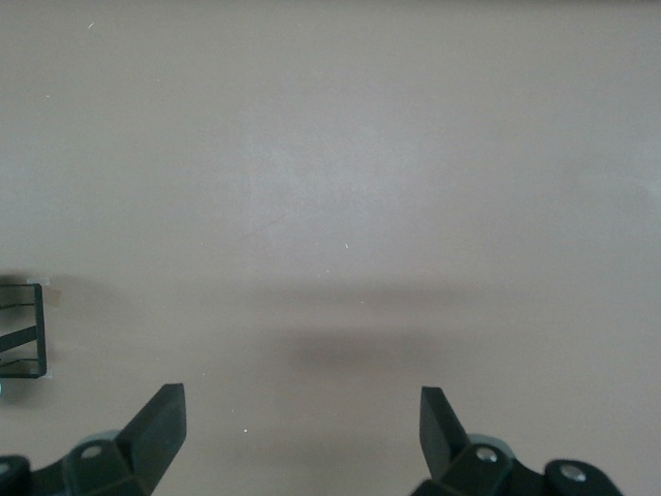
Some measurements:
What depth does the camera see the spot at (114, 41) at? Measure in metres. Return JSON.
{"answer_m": 0.529}
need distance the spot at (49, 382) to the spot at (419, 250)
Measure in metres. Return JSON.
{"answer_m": 0.558}
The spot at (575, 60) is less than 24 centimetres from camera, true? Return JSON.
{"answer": false}
